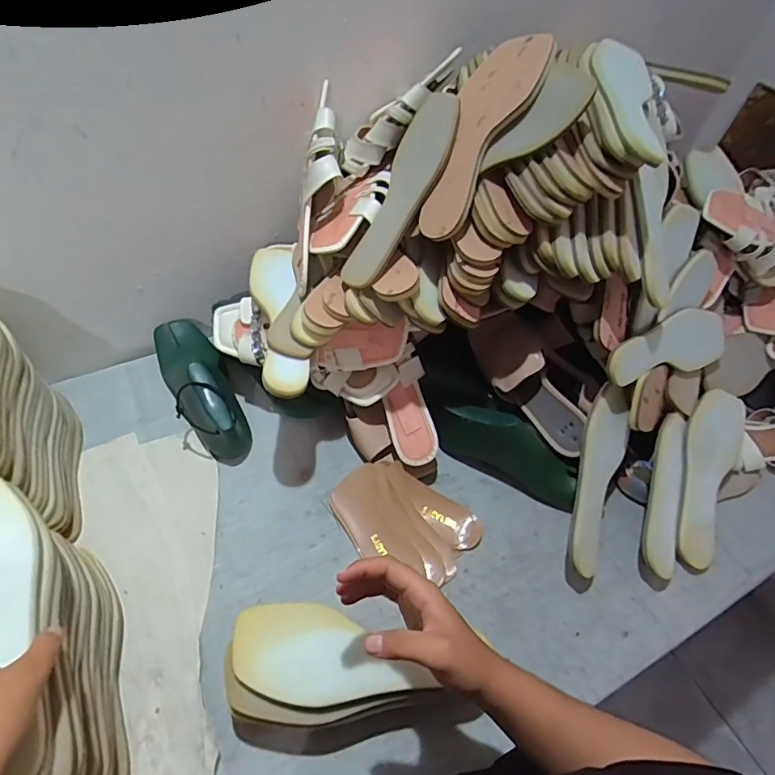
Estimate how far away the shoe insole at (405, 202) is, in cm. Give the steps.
Endpoints: (453, 94), (354, 288)
Physical size ≈ 24.5 cm
Size in pixels = √((453 - 354)² + (288 - 94)²) = 218 px
Focal length ≈ 500 px
Distance = focal length · physical size / size in pixels = 500 · 24.5 / 218 = 56.2 cm
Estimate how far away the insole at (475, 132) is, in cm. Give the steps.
Endpoints: (540, 33), (426, 238)
Physical size ≈ 25.2 cm
Size in pixels = √((540 - 426)² + (238 - 33)²) = 235 px
Distance = focal length · physical size / size in pixels = 500 · 25.2 / 235 = 53.6 cm
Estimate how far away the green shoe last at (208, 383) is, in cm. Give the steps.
Endpoints: (172, 320), (233, 465)
Physical size ≈ 22.4 cm
Size in pixels = √((233 - 172)² + (465 - 320)²) = 157 px
Distance = focal length · physical size / size in pixels = 500 · 22.4 / 157 = 71.3 cm
